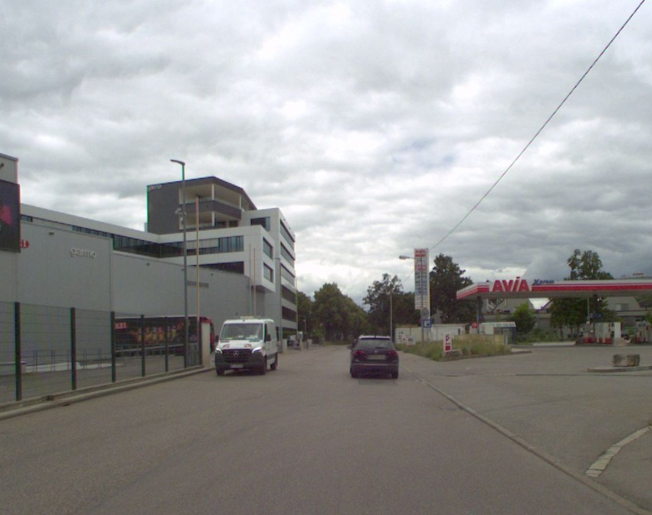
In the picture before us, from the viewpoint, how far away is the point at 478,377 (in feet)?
68.0

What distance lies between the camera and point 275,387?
1742 centimetres

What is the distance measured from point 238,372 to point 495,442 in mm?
17232

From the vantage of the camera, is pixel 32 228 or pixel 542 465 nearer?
pixel 542 465

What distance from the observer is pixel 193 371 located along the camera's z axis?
2427 centimetres

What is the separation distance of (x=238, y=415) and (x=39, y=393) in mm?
7219

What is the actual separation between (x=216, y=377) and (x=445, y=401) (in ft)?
35.5

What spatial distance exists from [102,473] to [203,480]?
4.15 feet

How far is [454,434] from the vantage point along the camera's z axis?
30.4 ft

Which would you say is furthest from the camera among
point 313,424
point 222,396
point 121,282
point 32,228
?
point 121,282

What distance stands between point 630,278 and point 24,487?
168ft

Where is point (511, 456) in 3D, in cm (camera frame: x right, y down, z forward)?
(244, 260, 746)

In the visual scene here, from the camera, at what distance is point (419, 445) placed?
8297 mm

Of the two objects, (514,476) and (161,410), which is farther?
(161,410)

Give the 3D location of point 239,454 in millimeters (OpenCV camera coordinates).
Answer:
(-1135, 2562, 7540)

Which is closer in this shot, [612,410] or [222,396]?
[612,410]

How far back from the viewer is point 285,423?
34.3 ft

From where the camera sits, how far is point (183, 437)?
8943 mm

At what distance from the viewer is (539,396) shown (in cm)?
1425

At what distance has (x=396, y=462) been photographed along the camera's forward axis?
278 inches

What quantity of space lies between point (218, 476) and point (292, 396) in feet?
28.5

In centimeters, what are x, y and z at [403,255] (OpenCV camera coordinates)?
(620, -2, 4704)

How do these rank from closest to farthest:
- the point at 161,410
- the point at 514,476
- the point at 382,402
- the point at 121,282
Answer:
the point at 514,476 → the point at 161,410 → the point at 382,402 → the point at 121,282
